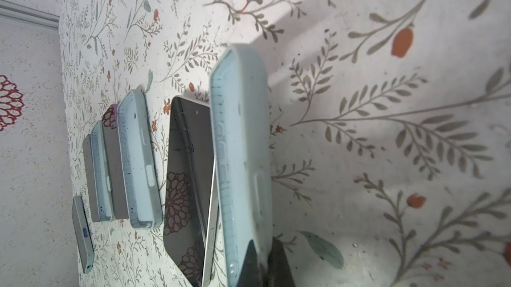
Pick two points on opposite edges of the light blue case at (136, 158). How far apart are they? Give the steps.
Actual size ≈ 15.3 cm
Edge pixels: (127, 94), (147, 228)
Apparent size = √((147 − 127)² + (228 − 94)²) = 135 px
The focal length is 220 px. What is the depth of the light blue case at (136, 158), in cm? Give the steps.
Distance from the camera = focal length × actual size / apparent size = 220 × 15.3 / 135 = 24.9 cm
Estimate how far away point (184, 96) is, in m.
0.197
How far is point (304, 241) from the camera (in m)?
0.120
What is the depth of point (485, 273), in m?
0.075
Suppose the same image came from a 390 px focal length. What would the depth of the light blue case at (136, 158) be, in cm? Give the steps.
Distance from the camera = focal length × actual size / apparent size = 390 × 15.3 / 135 = 44.2 cm
